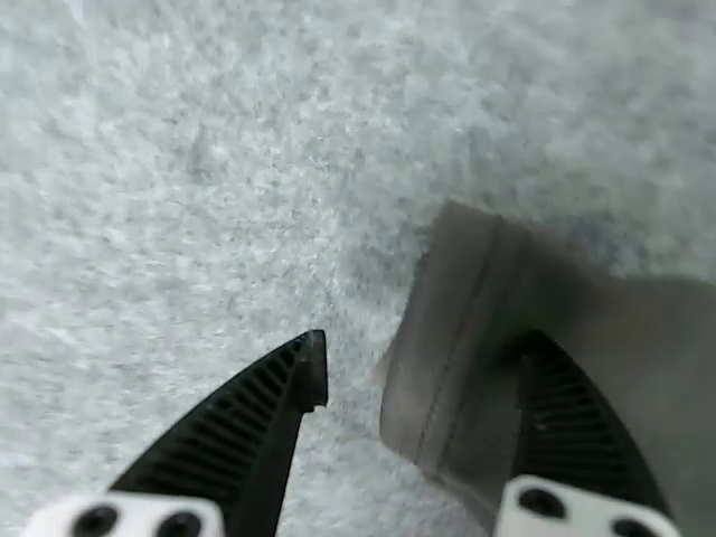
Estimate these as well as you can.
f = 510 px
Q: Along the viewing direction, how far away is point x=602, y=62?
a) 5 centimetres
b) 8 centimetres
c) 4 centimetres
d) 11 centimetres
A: d
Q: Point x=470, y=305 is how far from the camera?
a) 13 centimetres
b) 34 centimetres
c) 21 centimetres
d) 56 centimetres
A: a
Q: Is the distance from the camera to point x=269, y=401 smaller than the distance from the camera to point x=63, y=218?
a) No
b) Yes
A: b
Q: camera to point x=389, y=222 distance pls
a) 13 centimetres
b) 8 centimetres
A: a
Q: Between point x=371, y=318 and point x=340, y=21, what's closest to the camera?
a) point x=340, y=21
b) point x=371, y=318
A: a
